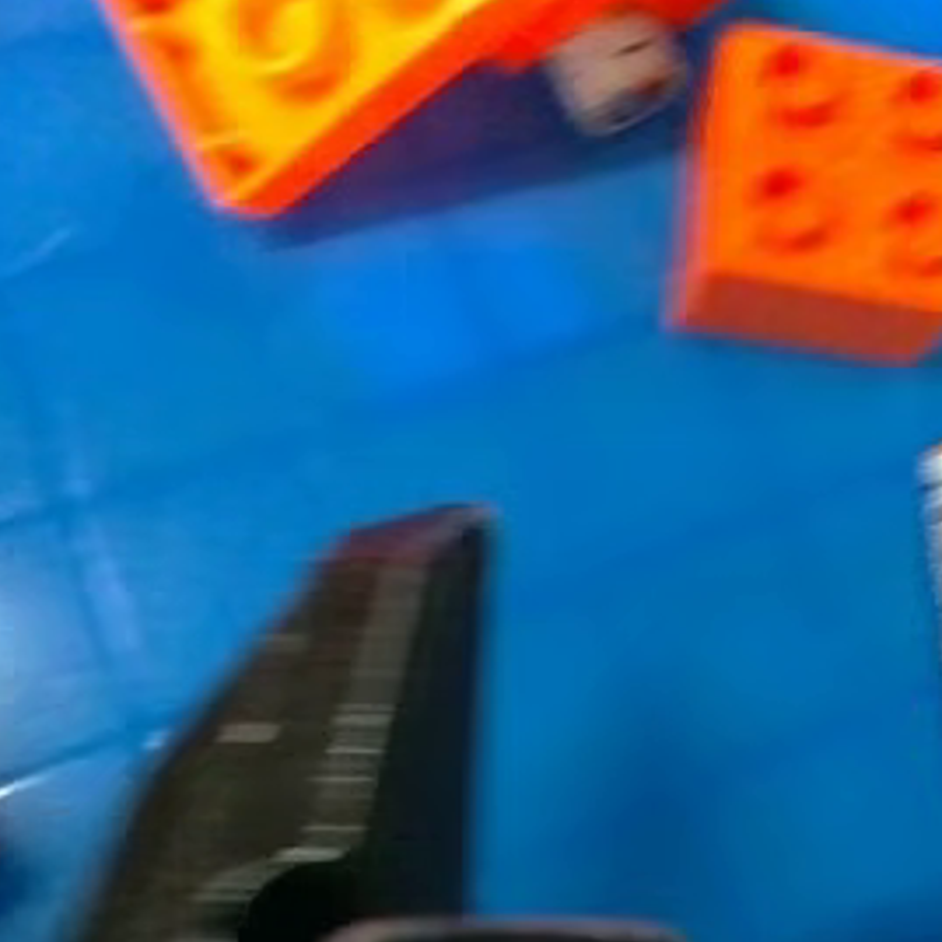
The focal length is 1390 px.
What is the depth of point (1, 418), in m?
0.15
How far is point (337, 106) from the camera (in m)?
0.14
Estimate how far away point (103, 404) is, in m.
0.15
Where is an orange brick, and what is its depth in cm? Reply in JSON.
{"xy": [838, 152], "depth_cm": 15.7}
